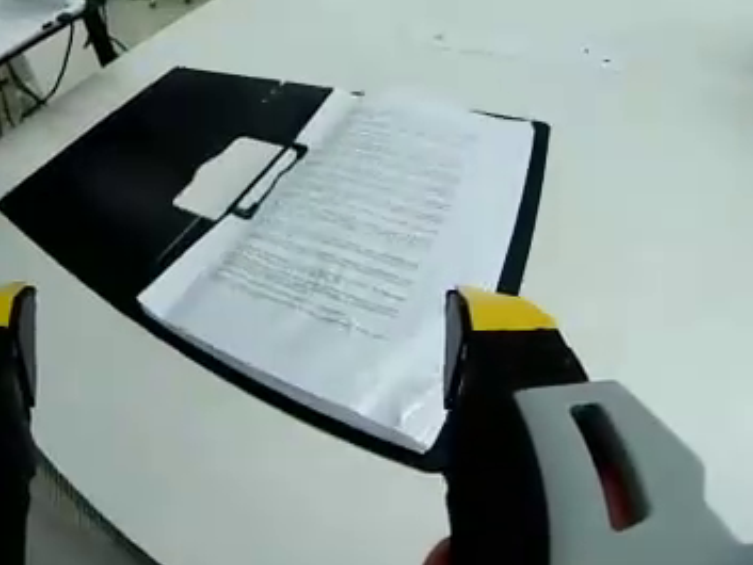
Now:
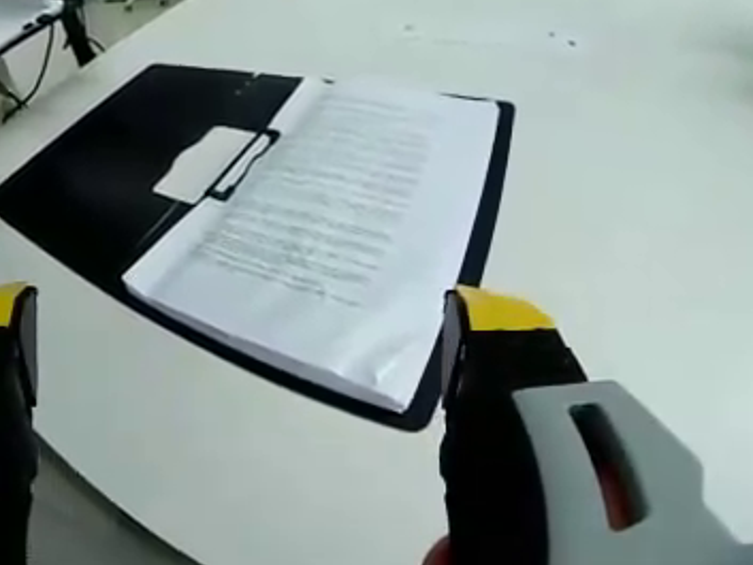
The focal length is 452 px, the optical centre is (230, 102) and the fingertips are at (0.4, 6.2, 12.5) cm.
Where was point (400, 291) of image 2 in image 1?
[427, 324]
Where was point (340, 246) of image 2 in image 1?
[367, 274]
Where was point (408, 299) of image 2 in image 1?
[433, 330]
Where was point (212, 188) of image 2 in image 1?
[235, 205]
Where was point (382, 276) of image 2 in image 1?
[411, 307]
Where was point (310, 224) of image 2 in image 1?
[337, 250]
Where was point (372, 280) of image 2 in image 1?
[400, 312]
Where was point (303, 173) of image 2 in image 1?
[331, 193]
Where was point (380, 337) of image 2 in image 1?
[406, 375]
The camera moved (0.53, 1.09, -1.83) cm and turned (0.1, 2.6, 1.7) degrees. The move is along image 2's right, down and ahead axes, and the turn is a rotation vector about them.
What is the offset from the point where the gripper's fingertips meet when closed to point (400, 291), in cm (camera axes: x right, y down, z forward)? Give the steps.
In image 1: (427, 324)
Lens distortion: too large to triangulate
Depth by eye: about 24.6 cm
Right of the camera: about 10.4 cm
Down from the camera: about 11.6 cm
Offset = (right, down, depth) - fingertips = (10.4, 11.6, 24.6) - (0.4, 6.2, 12.5) = (10.0, 5.4, 12.1) cm
Between the fingers? no
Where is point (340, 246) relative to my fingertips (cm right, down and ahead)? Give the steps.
In image 1: (367, 274)
Lens distortion: too large to triangulate
Depth by eye: about 29.3 cm
Right of the camera: about 7.5 cm
Down from the camera: about 9.9 cm
Offset = (right, down, depth) - fingertips = (7.5, 9.9, 29.3) - (0.4, 6.2, 12.5) = (7.1, 3.7, 16.8) cm
Between the fingers? no
